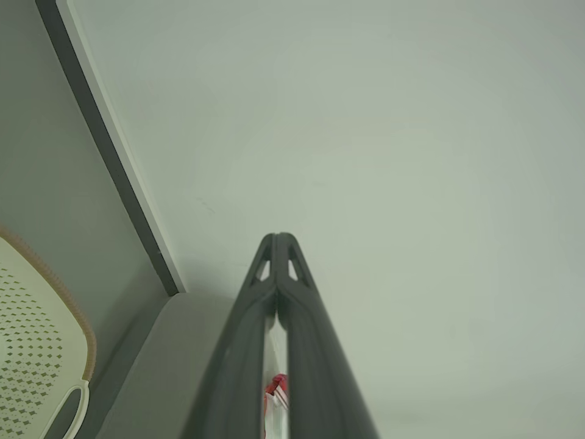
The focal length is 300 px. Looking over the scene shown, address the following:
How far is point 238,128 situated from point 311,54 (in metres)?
0.155

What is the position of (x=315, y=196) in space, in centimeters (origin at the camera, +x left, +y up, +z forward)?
(-4.1, 4.0, 50.6)

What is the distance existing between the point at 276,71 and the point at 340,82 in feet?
0.302

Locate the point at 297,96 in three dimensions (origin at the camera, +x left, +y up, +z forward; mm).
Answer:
(-8, 178, 430)

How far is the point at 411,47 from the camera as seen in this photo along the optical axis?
0.398 meters

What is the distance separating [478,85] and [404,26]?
0.422 ft

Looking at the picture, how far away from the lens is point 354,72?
411 millimetres

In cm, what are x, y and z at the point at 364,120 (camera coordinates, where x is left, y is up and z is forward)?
(-10.5, 14.4, 43.9)

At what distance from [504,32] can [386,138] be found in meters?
0.187

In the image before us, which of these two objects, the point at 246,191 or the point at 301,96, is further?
the point at 246,191

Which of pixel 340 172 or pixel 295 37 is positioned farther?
pixel 340 172

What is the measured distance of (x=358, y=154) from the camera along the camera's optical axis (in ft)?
1.525

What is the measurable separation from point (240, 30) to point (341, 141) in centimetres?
21.2

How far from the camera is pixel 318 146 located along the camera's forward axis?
1.503ft

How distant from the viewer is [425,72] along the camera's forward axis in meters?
0.412

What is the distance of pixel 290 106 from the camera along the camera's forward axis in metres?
0.438

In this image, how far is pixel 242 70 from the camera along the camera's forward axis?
0.435 m

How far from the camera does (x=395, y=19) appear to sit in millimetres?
382

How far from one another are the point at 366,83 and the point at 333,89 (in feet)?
0.149

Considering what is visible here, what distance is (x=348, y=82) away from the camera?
417mm

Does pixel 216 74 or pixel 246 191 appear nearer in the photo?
pixel 216 74
